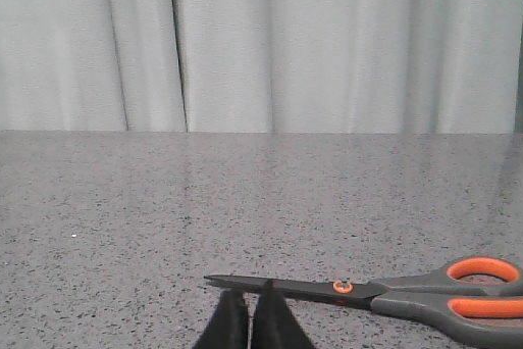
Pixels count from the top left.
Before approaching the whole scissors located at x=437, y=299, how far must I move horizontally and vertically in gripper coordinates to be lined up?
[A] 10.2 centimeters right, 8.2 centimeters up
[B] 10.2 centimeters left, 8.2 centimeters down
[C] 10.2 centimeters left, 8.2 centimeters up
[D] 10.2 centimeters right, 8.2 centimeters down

[D]

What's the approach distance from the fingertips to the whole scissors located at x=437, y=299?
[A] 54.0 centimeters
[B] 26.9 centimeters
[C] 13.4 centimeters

[C]

